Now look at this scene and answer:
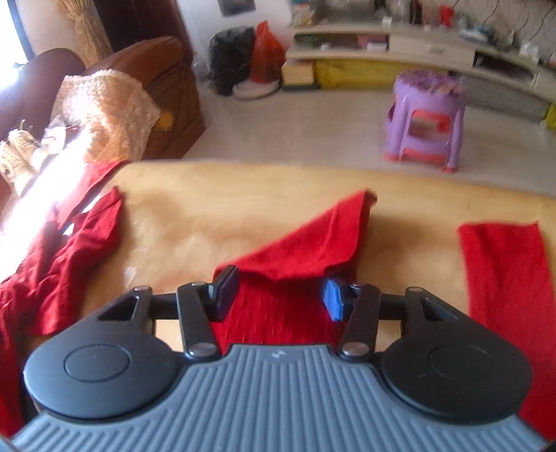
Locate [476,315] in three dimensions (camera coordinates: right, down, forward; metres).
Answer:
(0.130, 0.068, 0.126)

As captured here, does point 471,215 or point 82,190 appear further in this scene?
point 82,190

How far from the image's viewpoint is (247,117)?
1.278 metres

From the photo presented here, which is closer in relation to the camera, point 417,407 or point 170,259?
point 417,407

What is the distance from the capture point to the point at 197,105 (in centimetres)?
113.4

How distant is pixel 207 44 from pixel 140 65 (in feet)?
3.165

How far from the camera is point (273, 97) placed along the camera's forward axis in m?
1.361

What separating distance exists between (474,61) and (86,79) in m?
1.796

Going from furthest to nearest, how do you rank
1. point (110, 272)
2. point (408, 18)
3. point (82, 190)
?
point (408, 18)
point (82, 190)
point (110, 272)

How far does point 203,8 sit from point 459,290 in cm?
190.8

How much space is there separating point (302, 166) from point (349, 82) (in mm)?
1252

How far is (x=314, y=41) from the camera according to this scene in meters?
1.172

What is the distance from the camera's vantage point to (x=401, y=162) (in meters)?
0.891

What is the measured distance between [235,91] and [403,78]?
997mm

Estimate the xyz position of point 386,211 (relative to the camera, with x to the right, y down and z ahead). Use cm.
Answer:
(8.4, -0.2, 19.3)

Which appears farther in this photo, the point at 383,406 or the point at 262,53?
the point at 262,53

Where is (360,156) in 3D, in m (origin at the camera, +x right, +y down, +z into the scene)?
(0.312, -0.224, 0.969)

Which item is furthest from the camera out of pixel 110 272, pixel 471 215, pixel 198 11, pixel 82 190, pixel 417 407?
pixel 198 11

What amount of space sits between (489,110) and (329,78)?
3.125ft

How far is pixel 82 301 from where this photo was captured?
0.184m

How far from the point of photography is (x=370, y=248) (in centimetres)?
17.6

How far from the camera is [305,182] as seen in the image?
226 millimetres

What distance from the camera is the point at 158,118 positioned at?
0.896 m
